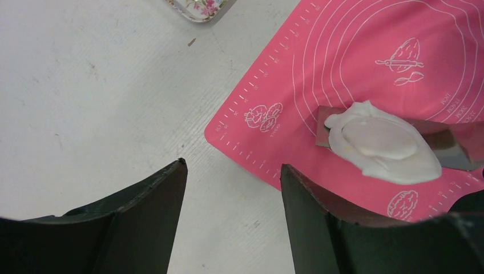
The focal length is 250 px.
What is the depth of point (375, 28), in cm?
28.2
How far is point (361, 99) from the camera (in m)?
0.287
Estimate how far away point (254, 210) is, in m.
0.301
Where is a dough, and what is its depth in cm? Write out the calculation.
Position in the image: (375, 140)
Edges: (340, 114), (428, 180)
Size in pixels = √((428 − 340)² + (180 − 114)²) = 110 px
True size ≈ 9.6 cm
Depth = focal length × true size / size in pixels = 250 × 9.6 / 110 = 21.8 cm
